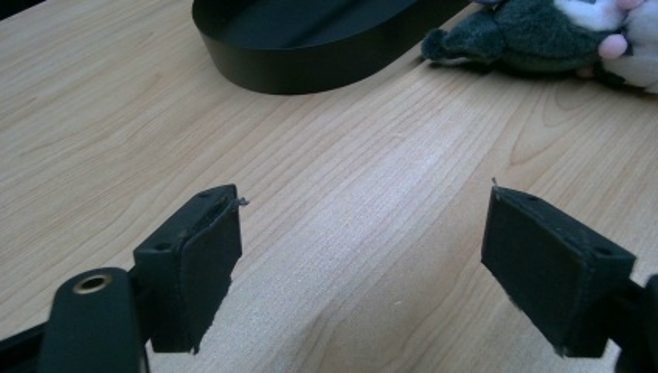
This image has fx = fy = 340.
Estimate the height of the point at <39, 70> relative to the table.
Around 0.0 inches.
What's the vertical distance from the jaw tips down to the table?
Around 1.3 inches.
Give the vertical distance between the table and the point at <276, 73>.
Around 0.6 inches.
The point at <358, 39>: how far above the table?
Around 1.0 inches.
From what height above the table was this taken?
Around 5.2 inches.
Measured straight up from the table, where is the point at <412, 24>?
Around 0.6 inches.
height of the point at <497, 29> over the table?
Around 1.1 inches.
